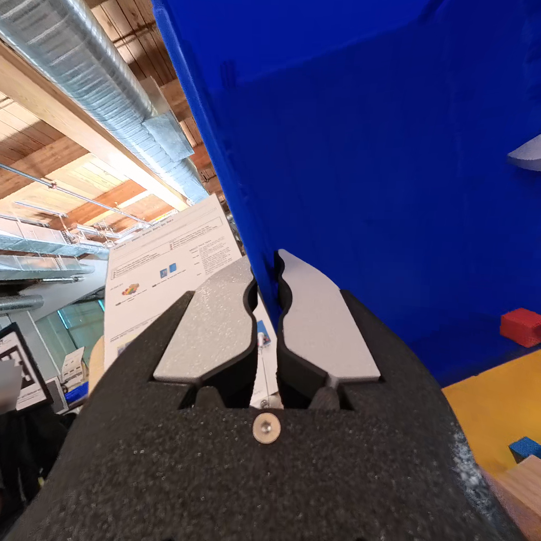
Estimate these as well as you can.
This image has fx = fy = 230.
I want the one farther from the camera, the blue box located at (380, 175) or point (81, 163). Answer in a sentence.
In terms of distance to the camera, between the blue box located at (380, 175) and point (81, 163) the larger belongs to point (81, 163).
Need depth of point (44, 243) from the camera. Answer in a sentence.
The scene depth at point (44, 243) is 129.8 inches.
Say which is more distant from the camera: point (185, 281) or point (51, 17). Answer in a sentence.
Of point (185, 281) and point (51, 17), the one farther from the camera is point (51, 17).
